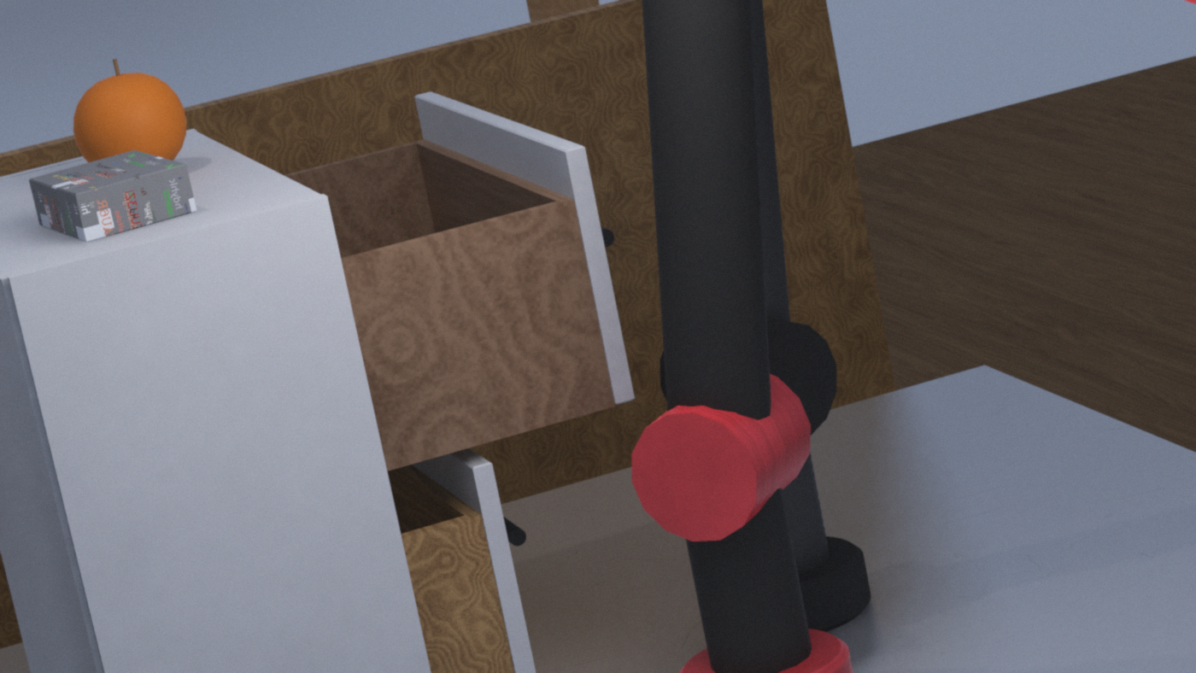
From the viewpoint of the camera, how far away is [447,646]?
1.990m

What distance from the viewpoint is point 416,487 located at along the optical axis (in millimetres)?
2084

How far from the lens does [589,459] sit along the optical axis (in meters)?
2.725

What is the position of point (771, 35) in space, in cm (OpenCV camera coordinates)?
(13.8, -23.8, 271.4)

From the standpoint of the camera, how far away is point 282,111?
259.4 centimetres

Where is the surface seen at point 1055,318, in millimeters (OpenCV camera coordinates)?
(735, -28, 5509)

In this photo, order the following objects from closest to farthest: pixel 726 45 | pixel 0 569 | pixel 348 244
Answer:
pixel 726 45 → pixel 348 244 → pixel 0 569

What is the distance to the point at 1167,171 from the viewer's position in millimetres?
6353

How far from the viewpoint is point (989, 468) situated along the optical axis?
7.648 feet

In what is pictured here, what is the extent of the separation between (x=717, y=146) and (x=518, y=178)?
24.5 cm

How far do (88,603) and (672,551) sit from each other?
514mm

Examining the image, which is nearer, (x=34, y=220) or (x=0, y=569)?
(x=34, y=220)

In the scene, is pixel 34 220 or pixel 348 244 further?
pixel 348 244

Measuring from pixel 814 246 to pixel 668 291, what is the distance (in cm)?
89.1

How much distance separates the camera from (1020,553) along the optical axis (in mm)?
2149

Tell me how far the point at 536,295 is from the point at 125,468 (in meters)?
0.258

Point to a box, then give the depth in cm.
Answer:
(113,196), 191.2 cm

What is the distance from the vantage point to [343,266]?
1930 mm
